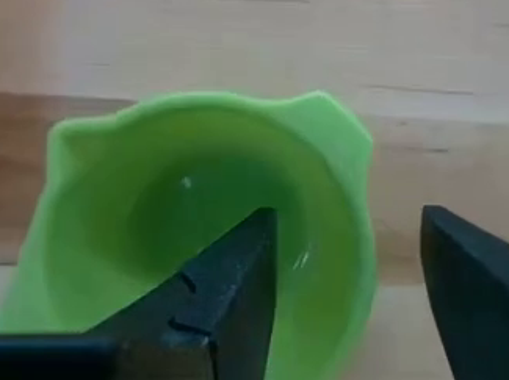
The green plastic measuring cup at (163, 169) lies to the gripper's left.
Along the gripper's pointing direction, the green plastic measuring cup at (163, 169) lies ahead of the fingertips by 1.4 cm.
